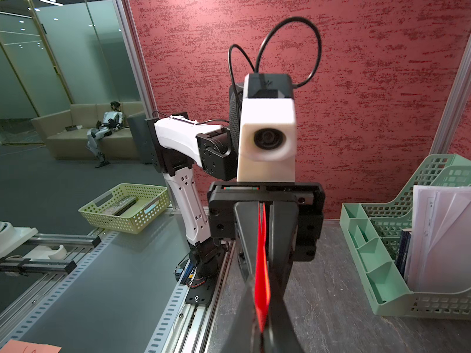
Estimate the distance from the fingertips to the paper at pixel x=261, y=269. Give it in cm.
1.2cm
